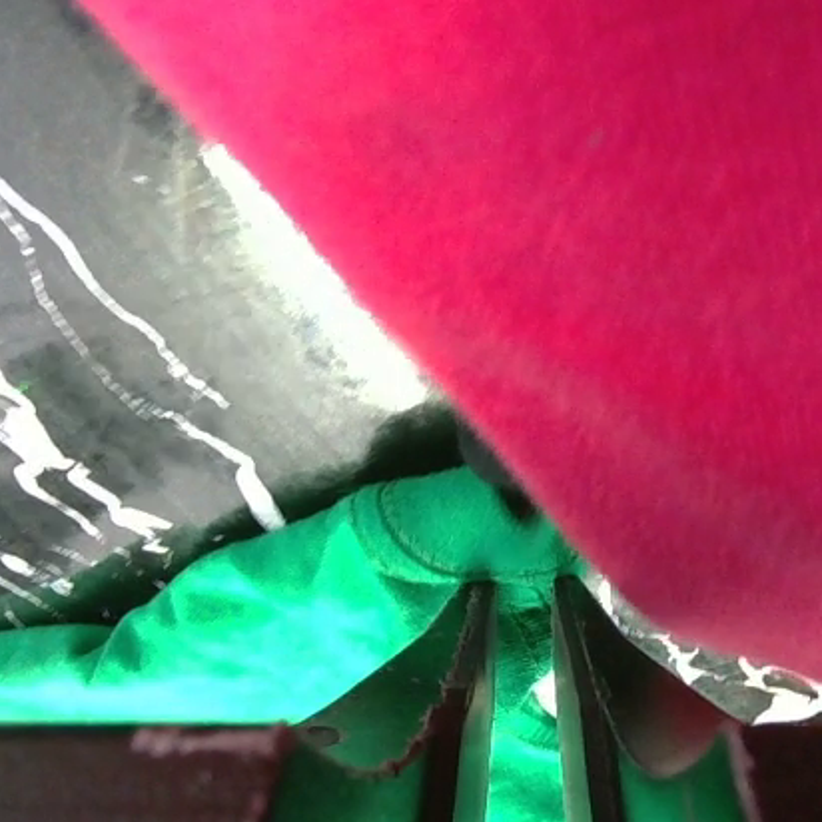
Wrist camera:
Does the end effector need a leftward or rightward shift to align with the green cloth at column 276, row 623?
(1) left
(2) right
1
